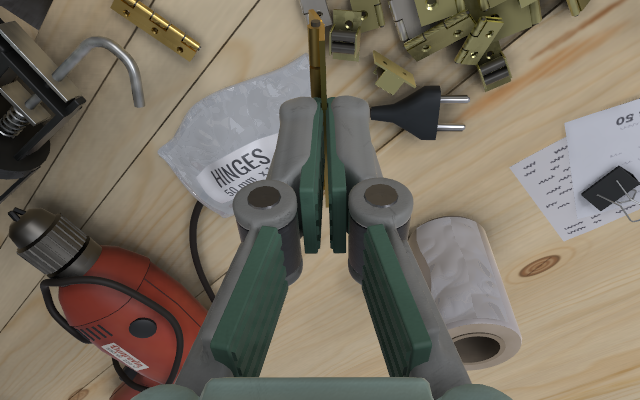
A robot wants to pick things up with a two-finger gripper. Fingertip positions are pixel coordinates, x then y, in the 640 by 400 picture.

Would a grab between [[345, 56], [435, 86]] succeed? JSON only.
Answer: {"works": false, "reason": "blocked"}

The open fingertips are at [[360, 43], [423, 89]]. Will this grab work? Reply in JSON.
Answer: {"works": false, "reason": "blocked"}

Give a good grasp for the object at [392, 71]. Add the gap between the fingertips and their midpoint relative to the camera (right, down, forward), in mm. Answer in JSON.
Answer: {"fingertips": [[371, 95], [406, 49]], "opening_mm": 36, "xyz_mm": [42, -78, 272]}

